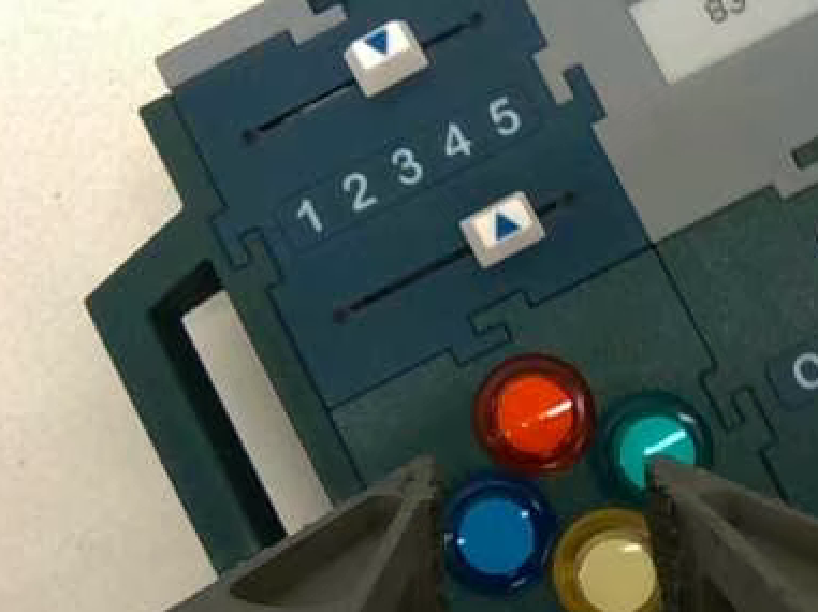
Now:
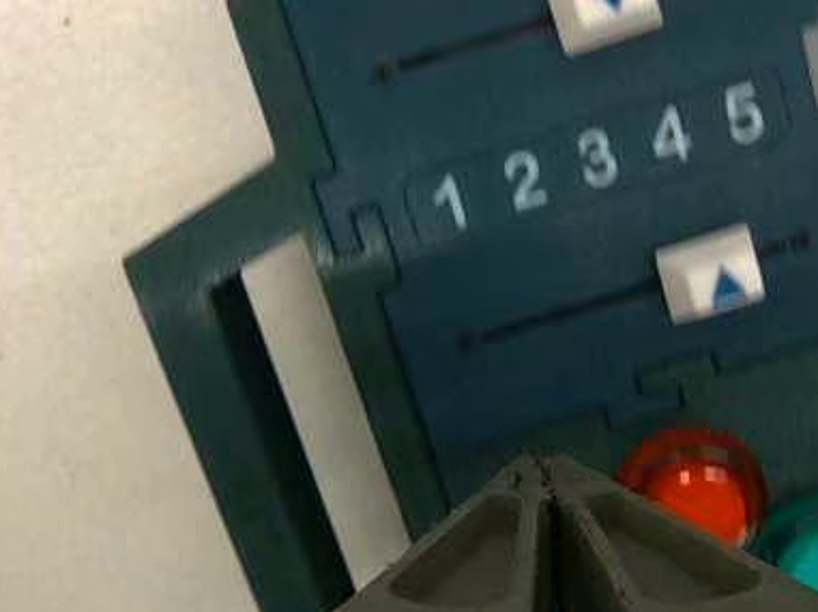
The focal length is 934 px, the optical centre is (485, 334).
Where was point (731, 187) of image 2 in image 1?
[506, 168]
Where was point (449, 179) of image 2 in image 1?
[305, 200]
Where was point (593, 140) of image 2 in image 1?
[401, 154]
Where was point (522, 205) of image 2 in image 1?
[360, 208]
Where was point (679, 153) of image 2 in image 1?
[464, 151]
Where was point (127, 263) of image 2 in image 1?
[86, 301]
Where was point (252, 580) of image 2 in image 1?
[204, 538]
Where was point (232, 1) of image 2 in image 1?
[142, 111]
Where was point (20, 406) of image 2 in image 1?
[41, 502]
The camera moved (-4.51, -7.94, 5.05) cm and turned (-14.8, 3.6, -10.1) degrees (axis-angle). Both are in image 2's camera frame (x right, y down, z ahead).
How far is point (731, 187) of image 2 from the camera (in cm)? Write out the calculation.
Match in image 1: (506, 168)
Lens distortion: small
Without the rotation = (506, 168) rotated by (14.8, -3.6, 10.1) degrees = (500, -96)
Parallax in y = -96 - 187 = -283 px
Pixels from centre = -96 - 334 = -430 px
Depth = (focal length * move down - pixels from centre * move ahead) / parallax = (934 * (-7.94) - (-430) * 5.05) / (-283) = (-7415.96 - (-2171.5)) / (-283) = -5244.46 / (-283) = 18.5 cm
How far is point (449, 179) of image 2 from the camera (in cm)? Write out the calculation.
Match in image 1: (305, 200)
Lens distortion: small
Without the rotation = (305, 200) rotated by (14.8, -3.6, 10.1) degrees = (278, -104)
Parallax in y = -104 - 179 = -283 px
Pixels from centre = -104 - 334 = -438 px
Depth = (focal length * move down - pixels from centre * move ahead) / parallax = (934 * (-7.94) - (-438) * 5.05) / (-283) = (-7415.96 - (-2211.9)) / (-283) = -5204.06 / (-283) = 18.4 cm
